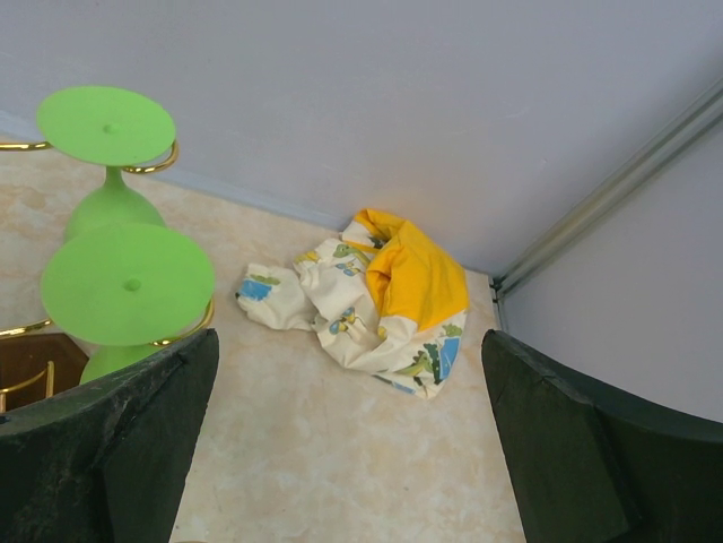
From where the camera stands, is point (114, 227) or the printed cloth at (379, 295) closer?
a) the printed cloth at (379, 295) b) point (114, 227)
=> b
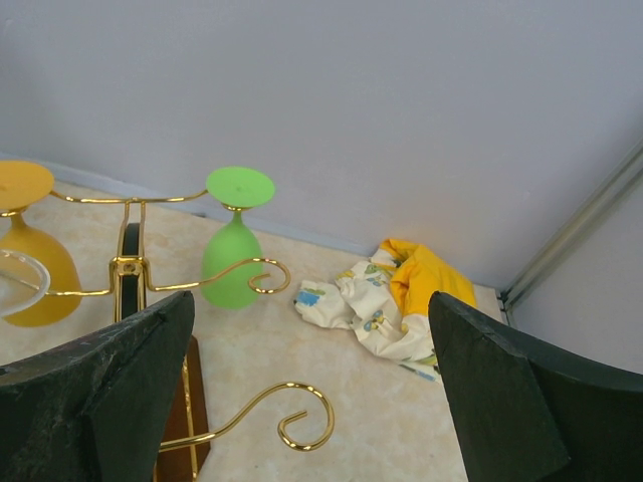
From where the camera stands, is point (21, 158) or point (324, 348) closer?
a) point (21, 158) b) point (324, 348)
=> b
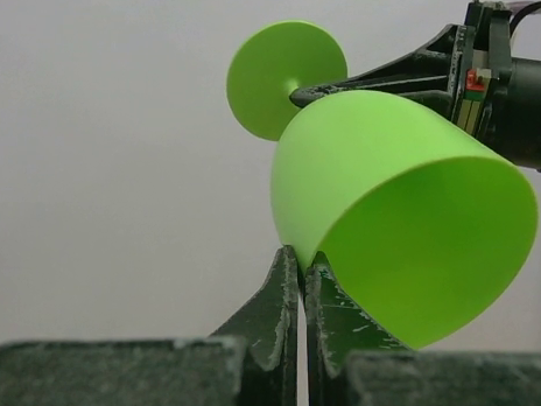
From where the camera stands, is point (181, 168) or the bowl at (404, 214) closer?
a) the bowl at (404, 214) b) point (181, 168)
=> a
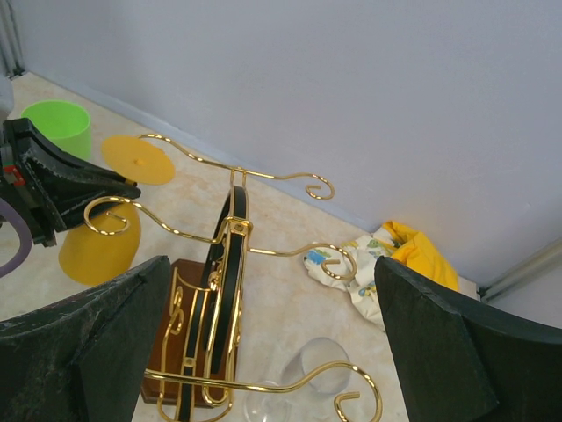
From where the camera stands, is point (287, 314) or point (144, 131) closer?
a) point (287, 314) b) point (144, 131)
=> a
